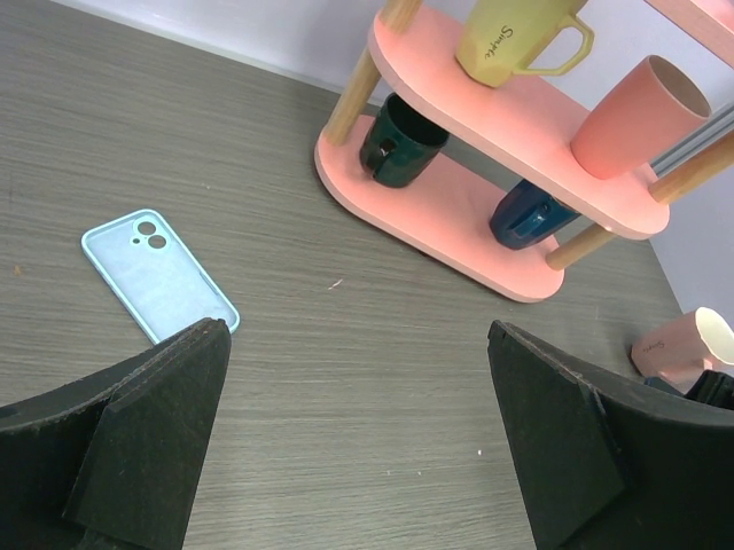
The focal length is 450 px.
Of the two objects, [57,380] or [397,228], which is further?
[397,228]

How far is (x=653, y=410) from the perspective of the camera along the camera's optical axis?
0.241ft

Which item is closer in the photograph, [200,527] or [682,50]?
[200,527]

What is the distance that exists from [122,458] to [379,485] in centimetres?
37.4

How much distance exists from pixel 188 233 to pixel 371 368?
9.16 inches

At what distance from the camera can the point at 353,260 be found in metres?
0.530

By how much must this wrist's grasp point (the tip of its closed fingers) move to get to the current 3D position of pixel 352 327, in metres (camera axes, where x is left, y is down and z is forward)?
(0.013, 0.035, 0.337)

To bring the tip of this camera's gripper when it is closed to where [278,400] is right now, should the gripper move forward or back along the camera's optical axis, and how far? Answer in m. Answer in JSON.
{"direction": "forward", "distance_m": 0.265}

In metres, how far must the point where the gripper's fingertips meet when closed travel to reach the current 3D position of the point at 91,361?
0.313

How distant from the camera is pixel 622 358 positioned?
65.9cm

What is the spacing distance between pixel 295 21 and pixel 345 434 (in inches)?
20.89

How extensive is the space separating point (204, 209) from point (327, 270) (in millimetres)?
146

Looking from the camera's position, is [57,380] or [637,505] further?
[57,380]

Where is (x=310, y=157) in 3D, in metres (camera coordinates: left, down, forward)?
(0.075, -0.154, 0.579)

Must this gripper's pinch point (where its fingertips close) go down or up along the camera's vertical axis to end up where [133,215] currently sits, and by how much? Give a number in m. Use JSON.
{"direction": "up", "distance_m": 0.078}

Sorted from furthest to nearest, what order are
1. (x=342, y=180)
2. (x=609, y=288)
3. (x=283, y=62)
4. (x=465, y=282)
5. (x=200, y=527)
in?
(x=609, y=288) > (x=283, y=62) > (x=465, y=282) > (x=342, y=180) > (x=200, y=527)

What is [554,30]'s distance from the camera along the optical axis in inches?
15.39

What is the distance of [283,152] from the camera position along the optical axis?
56.2cm

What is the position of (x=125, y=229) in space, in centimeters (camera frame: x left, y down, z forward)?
(23.0, -4.5, 42.4)

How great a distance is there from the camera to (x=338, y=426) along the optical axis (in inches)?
16.82

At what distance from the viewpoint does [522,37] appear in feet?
1.320

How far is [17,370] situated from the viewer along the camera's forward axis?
1.113 ft

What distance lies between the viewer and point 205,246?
0.456 m

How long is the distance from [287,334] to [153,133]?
0.270 metres

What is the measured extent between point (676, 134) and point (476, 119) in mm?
187

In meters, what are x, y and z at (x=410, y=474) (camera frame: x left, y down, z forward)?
(-0.040, 0.192, 0.435)

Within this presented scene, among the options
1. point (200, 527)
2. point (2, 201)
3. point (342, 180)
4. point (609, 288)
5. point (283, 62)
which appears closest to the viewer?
point (200, 527)
